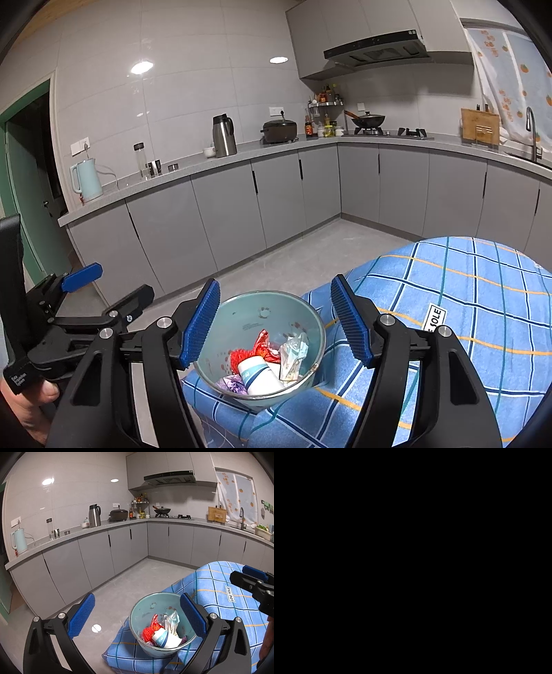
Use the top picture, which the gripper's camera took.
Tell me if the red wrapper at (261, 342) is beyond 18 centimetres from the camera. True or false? true
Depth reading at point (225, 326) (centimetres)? Estimated at 38 centimetres.
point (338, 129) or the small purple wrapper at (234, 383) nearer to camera The small purple wrapper at (234, 383) is closer to the camera.
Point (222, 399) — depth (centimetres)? Estimated at 36 centimetres.
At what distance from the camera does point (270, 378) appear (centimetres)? 29 centimetres from the camera.
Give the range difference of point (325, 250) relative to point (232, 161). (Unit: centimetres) About 37 centimetres.
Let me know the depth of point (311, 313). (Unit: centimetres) Maybe 33 centimetres.
